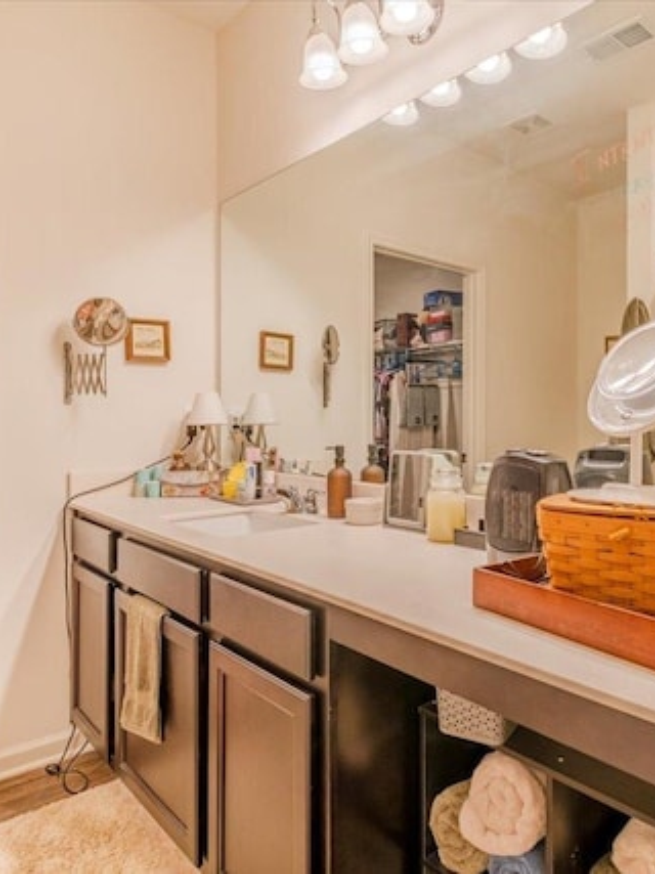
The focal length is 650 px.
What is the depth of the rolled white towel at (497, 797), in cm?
104.8
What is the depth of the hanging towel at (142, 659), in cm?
174.9
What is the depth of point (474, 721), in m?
1.145
